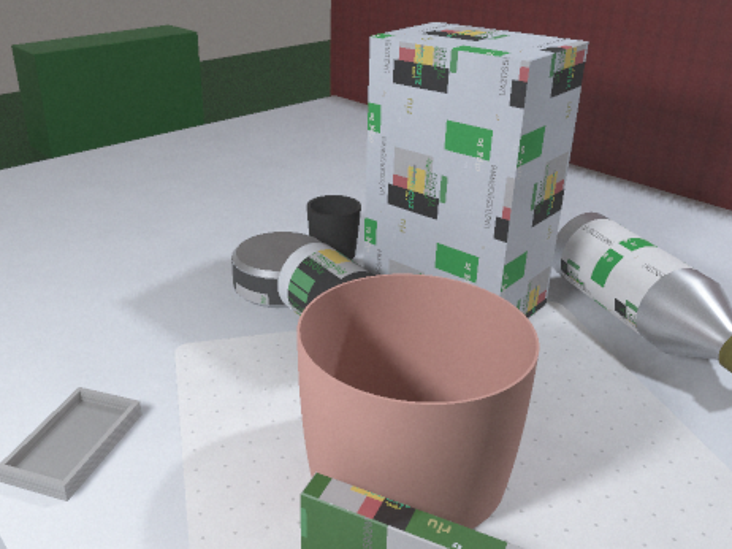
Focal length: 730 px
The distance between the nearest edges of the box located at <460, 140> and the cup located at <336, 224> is 4.0 cm.
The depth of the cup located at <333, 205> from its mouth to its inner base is 4.4 cm.
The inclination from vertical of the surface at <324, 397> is 1°.
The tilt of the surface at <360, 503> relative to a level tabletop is 0°.
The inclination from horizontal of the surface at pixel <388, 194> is 90°.
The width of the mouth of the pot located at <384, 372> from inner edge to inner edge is 12.7 cm.
